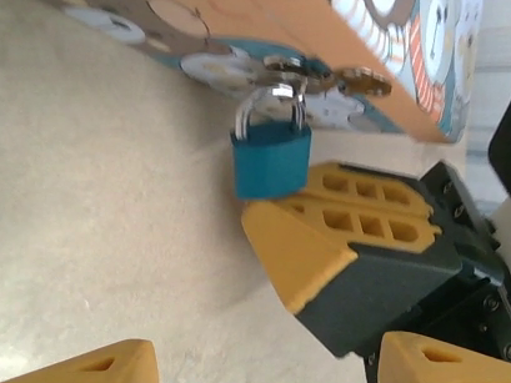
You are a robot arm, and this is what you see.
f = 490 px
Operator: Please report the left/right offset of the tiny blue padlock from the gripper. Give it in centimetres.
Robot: right by 0.2 cm
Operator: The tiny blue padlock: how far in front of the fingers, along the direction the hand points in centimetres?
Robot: 6.8 cm
